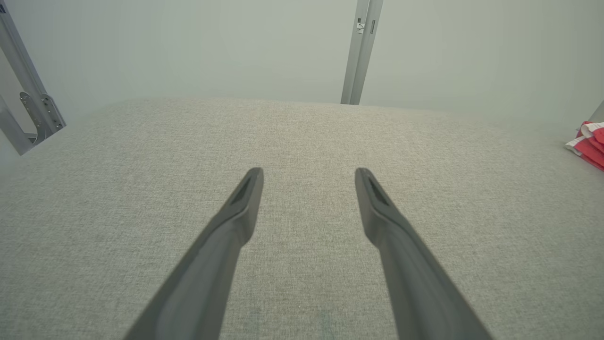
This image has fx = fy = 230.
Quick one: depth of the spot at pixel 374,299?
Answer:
It's 16.8cm away.
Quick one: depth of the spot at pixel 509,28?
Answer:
It's 66.1cm away.
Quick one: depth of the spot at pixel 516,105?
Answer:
It's 80.1cm away.
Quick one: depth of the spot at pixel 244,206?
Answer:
It's 8.0cm away.
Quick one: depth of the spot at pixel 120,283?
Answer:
It's 16.1cm away.
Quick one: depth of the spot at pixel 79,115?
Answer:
It's 77.6cm away.
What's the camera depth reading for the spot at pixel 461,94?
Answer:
About 77.9cm from the camera.
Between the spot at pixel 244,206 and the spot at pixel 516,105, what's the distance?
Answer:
Roughly 108.6cm in a straight line.
